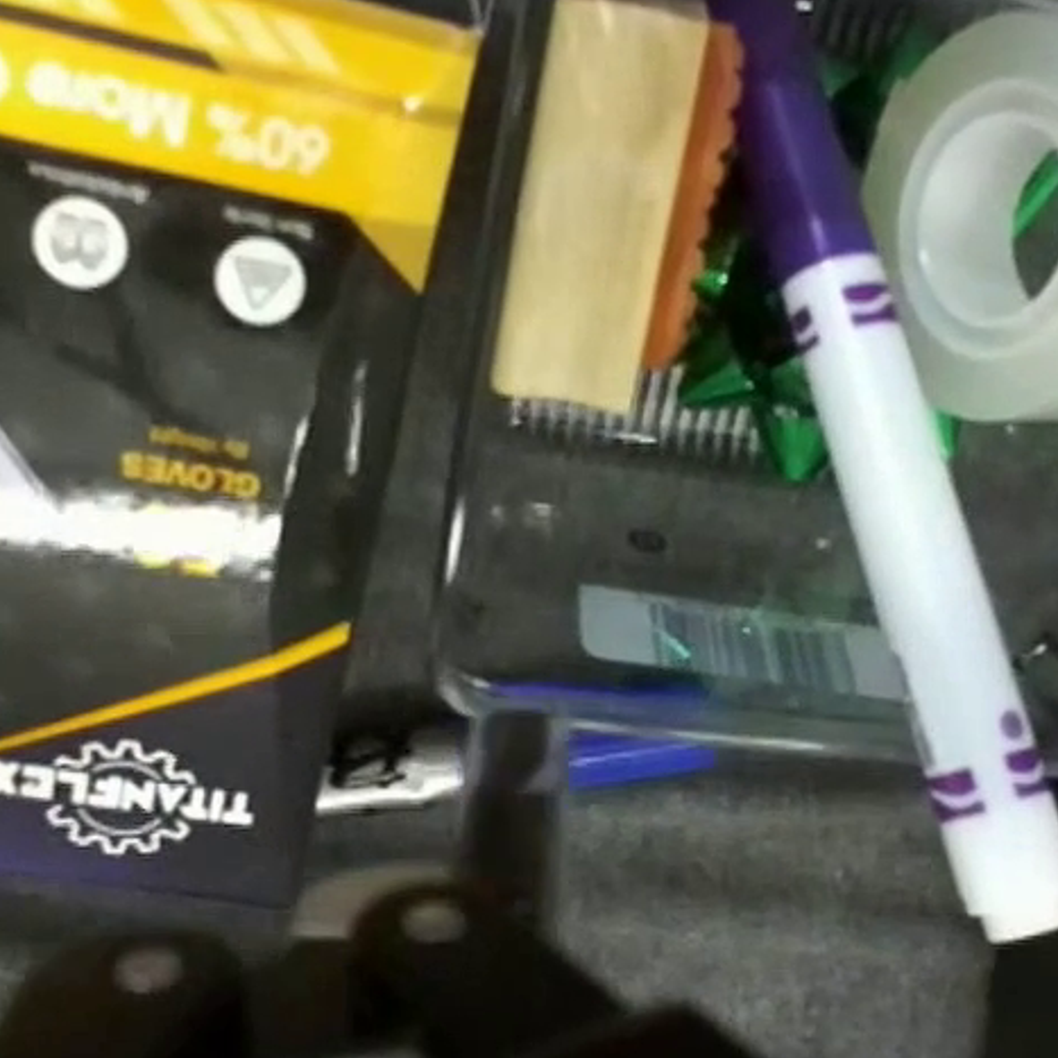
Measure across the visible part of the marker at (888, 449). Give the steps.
True size ≈ 1.5 cm
Edges: (833, 467), (939, 434)
Apparent size = √((939 - 833)² + (467 - 434)²) = 111 px
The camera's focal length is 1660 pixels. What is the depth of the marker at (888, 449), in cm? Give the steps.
Distance from the camera = focal length · true size / apparent size = 1660 · 1.5 / 111 = 22.4 cm
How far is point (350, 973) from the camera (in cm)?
11.7
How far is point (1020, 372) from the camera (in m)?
0.225
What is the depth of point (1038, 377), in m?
0.225
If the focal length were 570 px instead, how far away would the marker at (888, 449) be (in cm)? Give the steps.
Distance from the camera = focal length · true size / apparent size = 570 · 1.5 / 111 = 7.7 cm
